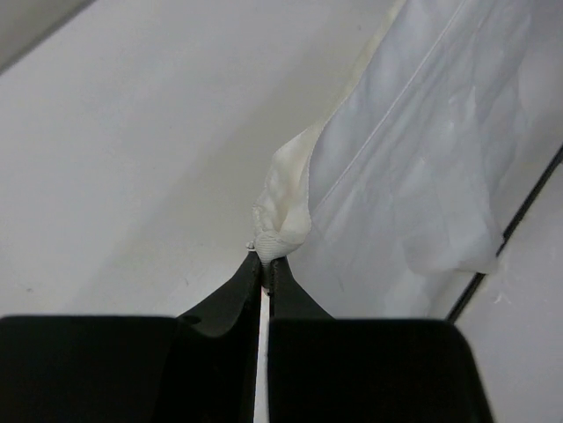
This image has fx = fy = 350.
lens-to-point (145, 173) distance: 47.0 centimetres.
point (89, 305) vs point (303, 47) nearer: Point (89, 305).
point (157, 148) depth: 48.1 centimetres.
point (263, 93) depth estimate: 50.2 centimetres.
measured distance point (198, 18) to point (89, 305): 45.7 centimetres.
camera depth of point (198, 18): 55.0 centimetres.
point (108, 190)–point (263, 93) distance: 25.4 centimetres.
